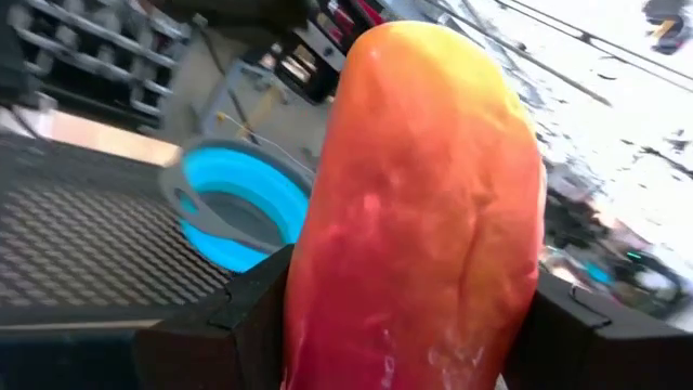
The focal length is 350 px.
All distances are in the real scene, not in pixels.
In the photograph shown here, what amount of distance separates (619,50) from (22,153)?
3.393 m

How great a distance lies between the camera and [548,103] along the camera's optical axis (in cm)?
326.0

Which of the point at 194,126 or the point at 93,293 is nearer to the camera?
the point at 93,293

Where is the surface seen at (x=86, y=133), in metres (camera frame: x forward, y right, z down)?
(0.486, -0.369, -0.089)

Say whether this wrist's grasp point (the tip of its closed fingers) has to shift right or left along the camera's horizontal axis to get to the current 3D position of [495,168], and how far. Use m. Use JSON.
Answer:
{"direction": "right", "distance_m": 0.018}

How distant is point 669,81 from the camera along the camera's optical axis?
240.2 cm

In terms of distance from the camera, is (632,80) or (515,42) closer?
(632,80)

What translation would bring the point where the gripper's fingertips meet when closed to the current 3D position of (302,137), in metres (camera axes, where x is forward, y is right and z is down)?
(3.488, -0.477, -0.636)

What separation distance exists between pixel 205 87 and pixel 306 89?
2.973m

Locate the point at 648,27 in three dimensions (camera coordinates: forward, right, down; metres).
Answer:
(2.409, 2.093, -1.181)

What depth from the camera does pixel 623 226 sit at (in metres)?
3.053

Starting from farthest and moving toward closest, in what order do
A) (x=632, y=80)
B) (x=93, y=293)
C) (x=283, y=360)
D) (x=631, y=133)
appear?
(x=631, y=133)
(x=632, y=80)
(x=93, y=293)
(x=283, y=360)

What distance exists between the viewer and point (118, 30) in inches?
64.58

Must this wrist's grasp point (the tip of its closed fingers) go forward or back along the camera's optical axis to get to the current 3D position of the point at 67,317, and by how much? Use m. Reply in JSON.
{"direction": "forward", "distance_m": 0.153}

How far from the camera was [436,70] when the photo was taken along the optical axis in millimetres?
69

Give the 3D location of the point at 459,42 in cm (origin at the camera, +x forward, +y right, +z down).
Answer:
(7.4, 2.4, -3.3)

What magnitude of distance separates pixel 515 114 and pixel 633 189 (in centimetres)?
379.3

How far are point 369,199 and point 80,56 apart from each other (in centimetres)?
210.9

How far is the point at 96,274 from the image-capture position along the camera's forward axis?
297 mm

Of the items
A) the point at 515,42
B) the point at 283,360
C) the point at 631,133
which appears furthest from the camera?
the point at 515,42

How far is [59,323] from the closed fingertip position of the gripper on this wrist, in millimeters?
283

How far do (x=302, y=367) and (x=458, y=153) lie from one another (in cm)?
5.3

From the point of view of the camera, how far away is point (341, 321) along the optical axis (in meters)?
0.069

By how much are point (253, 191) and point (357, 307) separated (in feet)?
1.444

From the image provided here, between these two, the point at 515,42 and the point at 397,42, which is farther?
the point at 515,42

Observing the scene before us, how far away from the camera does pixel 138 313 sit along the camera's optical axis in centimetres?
29.6

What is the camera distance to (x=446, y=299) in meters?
0.067
